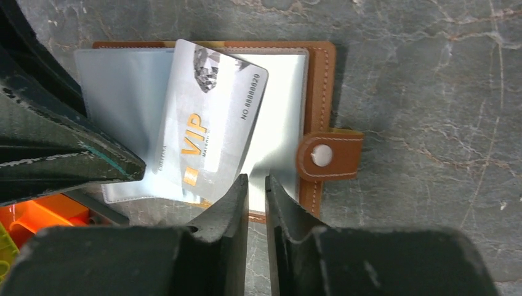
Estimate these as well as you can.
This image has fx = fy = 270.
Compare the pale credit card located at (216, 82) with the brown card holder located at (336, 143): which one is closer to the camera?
the brown card holder
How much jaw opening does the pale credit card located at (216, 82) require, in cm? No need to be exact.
around 5 cm
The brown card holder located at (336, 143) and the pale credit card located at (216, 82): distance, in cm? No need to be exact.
around 7 cm
